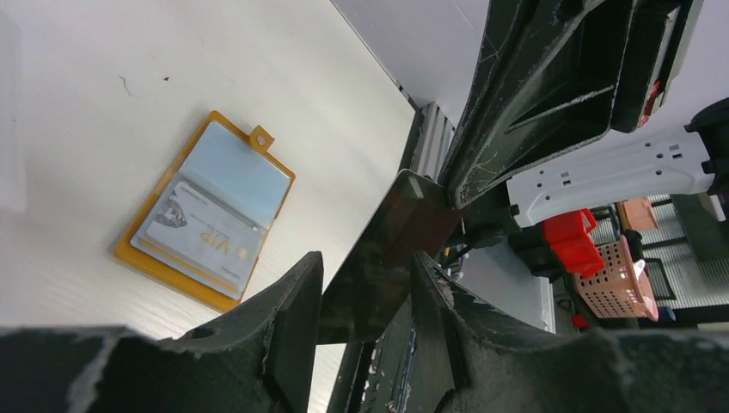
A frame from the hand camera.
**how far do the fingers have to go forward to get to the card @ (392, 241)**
0.6 cm.

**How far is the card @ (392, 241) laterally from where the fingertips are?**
1.1 cm to the right.

